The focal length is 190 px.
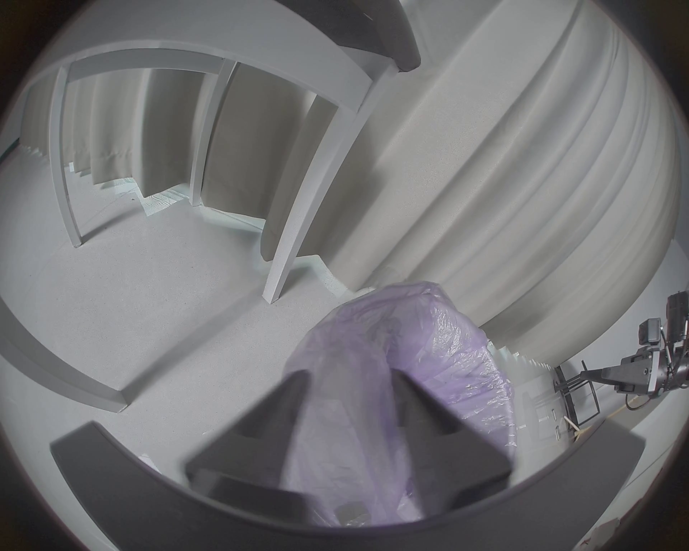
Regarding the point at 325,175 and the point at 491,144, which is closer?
the point at 325,175

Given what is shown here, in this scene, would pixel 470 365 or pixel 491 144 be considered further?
pixel 491 144

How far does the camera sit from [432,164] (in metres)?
0.282

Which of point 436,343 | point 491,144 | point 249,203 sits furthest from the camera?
point 249,203

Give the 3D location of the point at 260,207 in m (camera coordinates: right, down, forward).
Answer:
(-0.221, -0.182, 0.457)

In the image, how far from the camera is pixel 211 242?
1.274 ft

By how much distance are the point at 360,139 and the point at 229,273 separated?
1.208 feet

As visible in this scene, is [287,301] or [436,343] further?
[287,301]

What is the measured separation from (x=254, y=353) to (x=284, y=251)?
18.1cm

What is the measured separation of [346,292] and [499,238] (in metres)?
0.407

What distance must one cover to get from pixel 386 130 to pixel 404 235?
0.207 meters

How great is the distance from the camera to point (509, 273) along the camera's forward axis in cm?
40.5

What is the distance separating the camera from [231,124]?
0.943ft

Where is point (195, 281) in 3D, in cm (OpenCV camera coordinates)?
(-29.1, 1.3, 30.7)

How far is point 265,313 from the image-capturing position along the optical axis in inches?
13.67

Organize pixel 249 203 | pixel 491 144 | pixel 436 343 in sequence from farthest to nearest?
pixel 249 203 > pixel 491 144 > pixel 436 343

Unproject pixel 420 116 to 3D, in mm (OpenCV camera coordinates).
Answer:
(142, -291, 260)

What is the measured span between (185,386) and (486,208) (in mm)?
625

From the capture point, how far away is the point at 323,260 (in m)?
0.489

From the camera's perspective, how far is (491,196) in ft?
0.998

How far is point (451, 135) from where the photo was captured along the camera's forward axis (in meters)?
0.244

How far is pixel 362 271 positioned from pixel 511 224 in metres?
0.374

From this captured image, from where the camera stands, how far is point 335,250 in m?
0.459
